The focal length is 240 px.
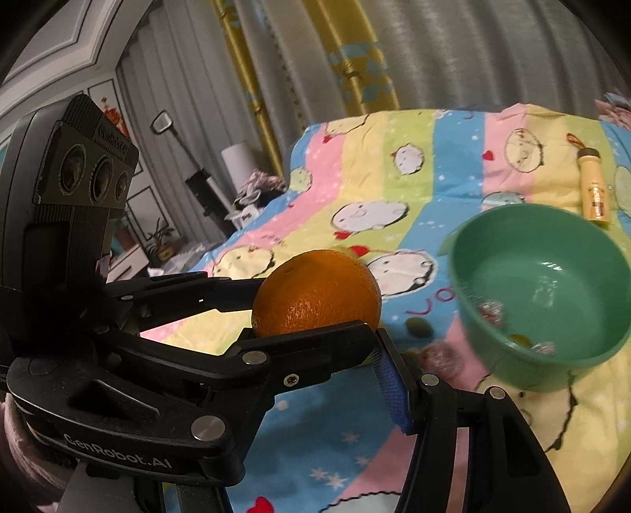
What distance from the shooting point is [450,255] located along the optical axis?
0.185 metres

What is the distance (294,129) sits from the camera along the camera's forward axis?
102.5cm

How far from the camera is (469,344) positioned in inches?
7.31

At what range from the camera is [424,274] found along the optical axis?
29.2cm

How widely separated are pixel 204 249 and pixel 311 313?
44.78 inches

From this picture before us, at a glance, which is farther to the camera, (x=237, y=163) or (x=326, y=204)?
(x=237, y=163)

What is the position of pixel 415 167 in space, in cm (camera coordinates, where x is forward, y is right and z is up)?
(49.1, 23.5, 23.7)

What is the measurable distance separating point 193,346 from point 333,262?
0.991ft

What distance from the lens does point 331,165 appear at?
62.9cm

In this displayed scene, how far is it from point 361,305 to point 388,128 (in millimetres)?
567

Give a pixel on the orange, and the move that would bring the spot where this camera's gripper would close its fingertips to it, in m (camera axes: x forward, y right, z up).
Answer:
(315, 293), offset (-0.030, 0.000, 0.027)

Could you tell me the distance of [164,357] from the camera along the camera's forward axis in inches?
2.22

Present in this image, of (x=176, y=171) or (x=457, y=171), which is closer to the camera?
(x=457, y=171)

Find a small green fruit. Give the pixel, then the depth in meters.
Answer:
(418,326), 0.215 meters

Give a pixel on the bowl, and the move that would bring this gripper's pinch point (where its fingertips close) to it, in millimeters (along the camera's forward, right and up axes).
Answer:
(493, 335), offset (-11, 113, -5)

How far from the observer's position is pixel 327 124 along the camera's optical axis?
66.0 centimetres

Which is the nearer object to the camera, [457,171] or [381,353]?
[381,353]

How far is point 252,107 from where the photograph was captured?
3.500 feet

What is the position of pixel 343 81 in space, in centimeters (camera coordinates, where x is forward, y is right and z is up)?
(79.9, 12.7, 79.8)

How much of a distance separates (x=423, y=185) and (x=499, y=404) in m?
0.539
